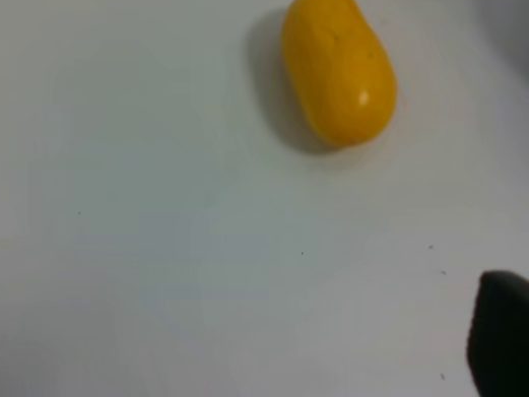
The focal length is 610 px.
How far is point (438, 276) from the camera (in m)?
0.36
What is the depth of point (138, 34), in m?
0.44
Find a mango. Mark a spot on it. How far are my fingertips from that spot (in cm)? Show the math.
Where the fingertips would meet: at (226, 307), depth ≈ 12.4 cm
Mango: at (338, 64), depth ≈ 35.9 cm
Ahead = object depth - fingertip depth = 35.9 - 12.4 = 23.5 cm
Right of the fingertips ≈ 7.2 cm
Down from the fingertips ≈ -8.4 cm
Straight-line distance = √(ahead² + right² + down²) = √(23.5² + 7.2² + (-8.4)²) = 26.0 cm
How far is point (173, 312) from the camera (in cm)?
34.1
